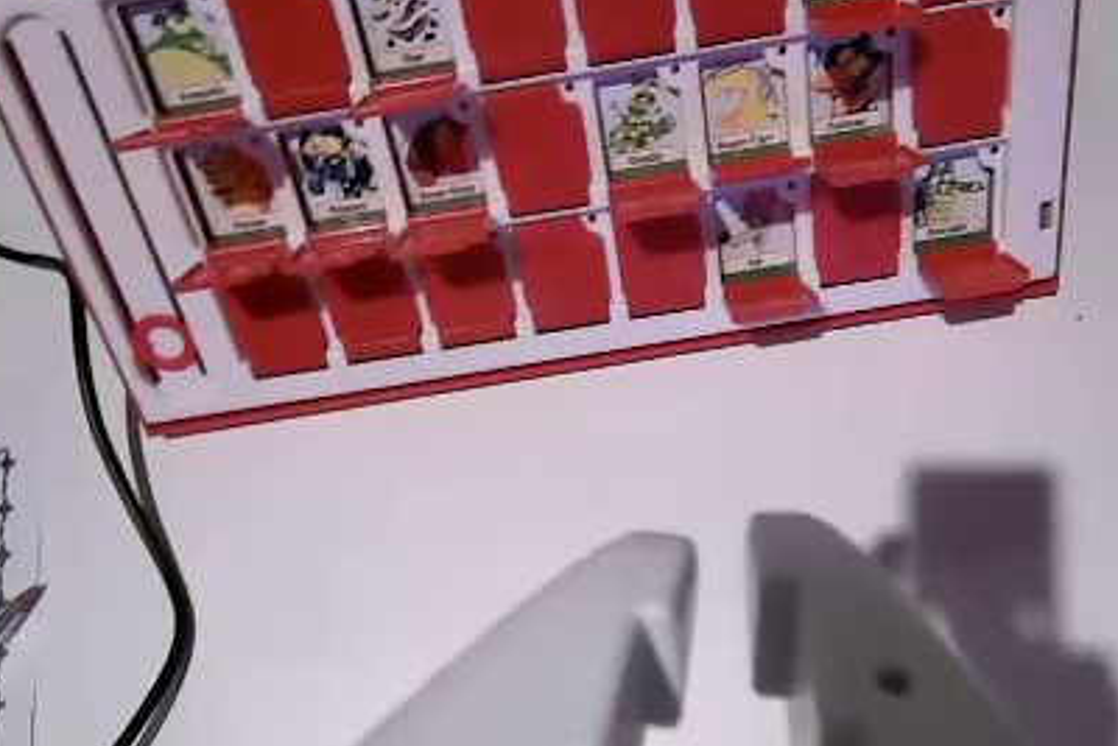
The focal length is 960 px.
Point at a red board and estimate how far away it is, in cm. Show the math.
Pixel: (292, 43)
Opposite edges: (244, 58), (337, 27)
Size in the image = sqrt((337 - 244)^2 + (58 - 27)^2) = 98 px
True size: about 2.8 cm
Distance = focal length * true size / size in the image = 960 * 2.8 / 98 = 27.4 cm
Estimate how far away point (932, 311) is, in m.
0.326
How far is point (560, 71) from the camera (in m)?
0.278
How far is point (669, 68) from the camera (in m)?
0.280
